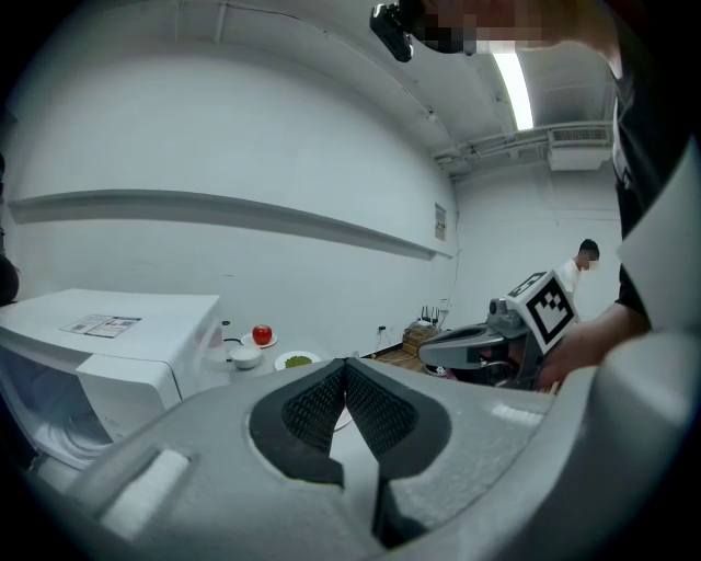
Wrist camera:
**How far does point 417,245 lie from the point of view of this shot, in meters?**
2.073 m

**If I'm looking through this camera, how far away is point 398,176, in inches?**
66.8 in

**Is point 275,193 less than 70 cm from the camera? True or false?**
false

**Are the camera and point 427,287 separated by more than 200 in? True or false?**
false

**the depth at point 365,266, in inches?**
67.2 in

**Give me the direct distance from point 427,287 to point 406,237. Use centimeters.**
110.5 cm

